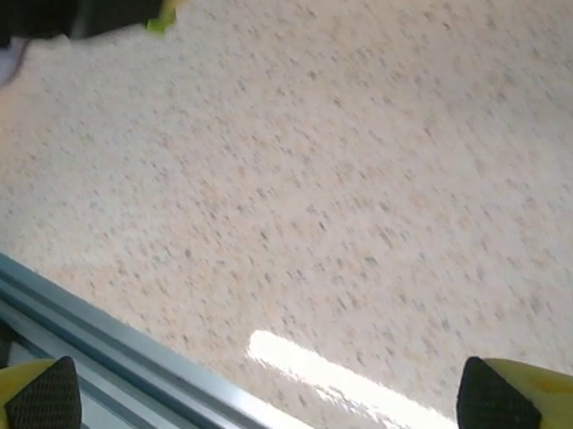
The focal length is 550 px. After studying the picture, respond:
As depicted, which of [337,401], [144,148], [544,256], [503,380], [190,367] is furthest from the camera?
[144,148]

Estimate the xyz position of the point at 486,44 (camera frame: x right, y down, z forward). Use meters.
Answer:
(0.097, -0.083, 0.267)

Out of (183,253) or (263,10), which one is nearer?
(263,10)

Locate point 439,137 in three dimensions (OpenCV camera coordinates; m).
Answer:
(0.076, -0.039, 0.277)

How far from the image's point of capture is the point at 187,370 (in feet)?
1.16

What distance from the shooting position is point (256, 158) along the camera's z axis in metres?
0.33

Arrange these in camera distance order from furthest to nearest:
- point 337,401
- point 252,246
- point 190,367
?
point 190,367 → point 252,246 → point 337,401

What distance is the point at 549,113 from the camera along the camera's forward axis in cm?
25.2

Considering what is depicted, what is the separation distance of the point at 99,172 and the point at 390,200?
8.93 inches

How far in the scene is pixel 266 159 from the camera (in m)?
0.33

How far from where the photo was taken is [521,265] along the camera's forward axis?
25.6 cm

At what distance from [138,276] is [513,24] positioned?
0.899 ft

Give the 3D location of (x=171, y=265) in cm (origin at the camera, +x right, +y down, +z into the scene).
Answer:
(-7.6, 3.3, 36.3)

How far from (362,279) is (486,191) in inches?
3.02

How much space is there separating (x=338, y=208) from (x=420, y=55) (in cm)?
9.1

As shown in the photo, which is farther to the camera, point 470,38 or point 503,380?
point 470,38

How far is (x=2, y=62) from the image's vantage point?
47.3cm

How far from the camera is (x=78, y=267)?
16.15 inches

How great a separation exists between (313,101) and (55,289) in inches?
10.11

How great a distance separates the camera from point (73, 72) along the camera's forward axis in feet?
1.40

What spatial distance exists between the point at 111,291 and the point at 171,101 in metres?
0.14

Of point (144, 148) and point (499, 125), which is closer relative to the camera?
point (499, 125)

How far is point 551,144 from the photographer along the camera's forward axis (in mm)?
252
